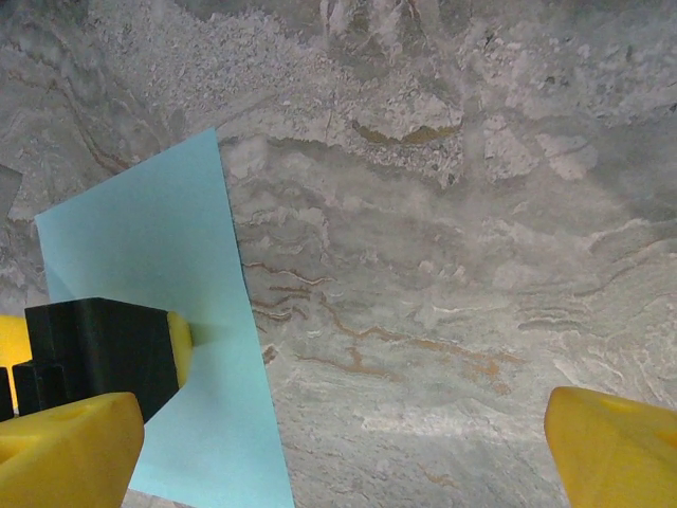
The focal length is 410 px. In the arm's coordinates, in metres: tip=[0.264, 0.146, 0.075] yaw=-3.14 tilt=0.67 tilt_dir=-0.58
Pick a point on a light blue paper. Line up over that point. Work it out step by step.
Light blue paper: at (146, 238)
Spot straight below the gripper: (441, 340)
Gap right in the picture ~ -0.167 m
Gap up in the picture ~ 0.033 m
Picture right, in the arm's axes = (cos(yaw), sin(yaw)) = (cos(-3.14), sin(-3.14)) = (-1.000, -0.002)
Picture up, in the arm's axes = (-sin(yaw), cos(yaw)) = (0.002, -1.000)
Move = gap right * picture right + gap up * picture up = -0.167 * (-1.000, -0.002) + 0.033 * (0.002, -1.000) = (0.167, -0.033) m
Goal = tip + move = (0.264, 0.146) + (0.167, -0.033) = (0.431, 0.113) m
Length of the move = sqrt(0.167**2 + (-0.033)**2) = 0.170 m
Lined up before moving (within 0.02 m)? 0.170 >= 0.02, so no
